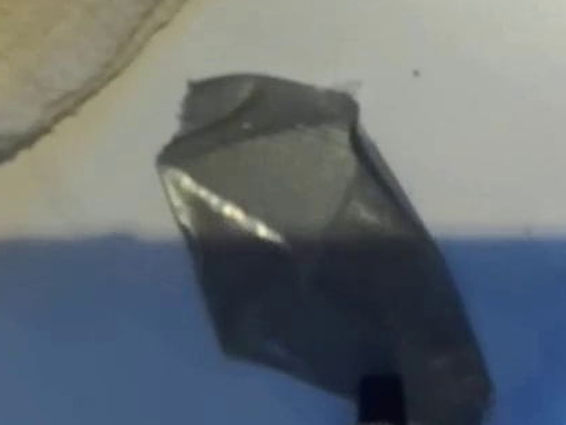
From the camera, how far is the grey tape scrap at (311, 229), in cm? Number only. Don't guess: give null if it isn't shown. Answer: 16.0
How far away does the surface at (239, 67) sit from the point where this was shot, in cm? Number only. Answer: 15.7
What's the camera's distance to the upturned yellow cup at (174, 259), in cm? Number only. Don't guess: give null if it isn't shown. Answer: null
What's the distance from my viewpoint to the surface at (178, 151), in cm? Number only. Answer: 16.1
